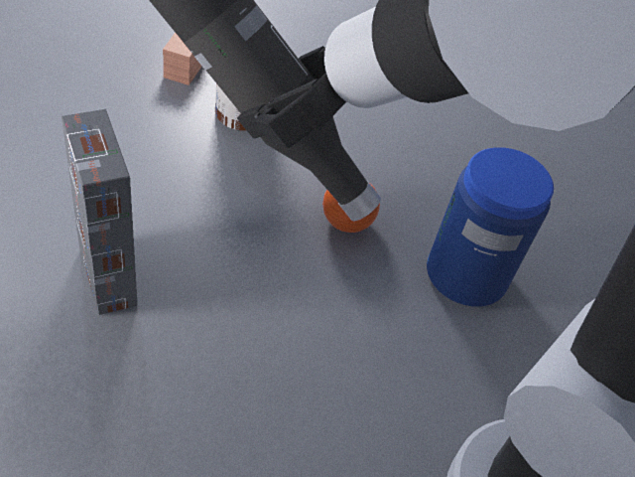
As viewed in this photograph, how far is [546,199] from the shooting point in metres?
0.727

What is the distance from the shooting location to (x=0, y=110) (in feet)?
3.002

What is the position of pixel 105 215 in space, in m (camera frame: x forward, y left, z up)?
(0.660, 0.173, 0.019)

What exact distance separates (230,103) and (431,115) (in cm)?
25.7

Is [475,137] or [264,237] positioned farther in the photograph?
[475,137]

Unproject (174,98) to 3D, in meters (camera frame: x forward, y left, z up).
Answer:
(0.967, 0.171, 0.167)

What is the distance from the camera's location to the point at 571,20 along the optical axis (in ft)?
1.055

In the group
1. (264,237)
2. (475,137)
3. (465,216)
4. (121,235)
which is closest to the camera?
(121,235)

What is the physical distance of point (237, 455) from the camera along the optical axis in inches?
27.17

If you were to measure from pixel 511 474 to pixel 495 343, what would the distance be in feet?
0.645

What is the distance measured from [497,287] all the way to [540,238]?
0.130 m

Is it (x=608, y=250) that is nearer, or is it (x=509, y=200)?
(x=509, y=200)

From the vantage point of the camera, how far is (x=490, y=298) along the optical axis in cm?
81.4

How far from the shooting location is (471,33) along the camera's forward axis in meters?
0.356

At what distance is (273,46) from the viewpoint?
58.8 centimetres

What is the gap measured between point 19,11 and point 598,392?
2.828ft

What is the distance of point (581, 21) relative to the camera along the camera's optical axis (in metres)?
0.319
